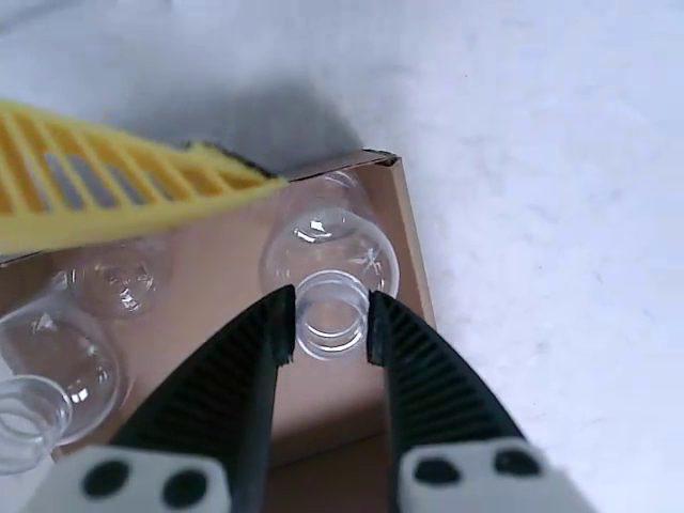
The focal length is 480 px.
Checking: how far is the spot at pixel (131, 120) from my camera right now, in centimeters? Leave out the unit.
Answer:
20.1
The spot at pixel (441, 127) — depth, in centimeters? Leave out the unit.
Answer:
22.4
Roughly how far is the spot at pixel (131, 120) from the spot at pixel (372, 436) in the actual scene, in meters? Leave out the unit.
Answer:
0.192
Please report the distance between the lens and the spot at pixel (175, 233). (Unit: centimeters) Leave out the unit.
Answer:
21.4
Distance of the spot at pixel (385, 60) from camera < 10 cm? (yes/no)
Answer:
No
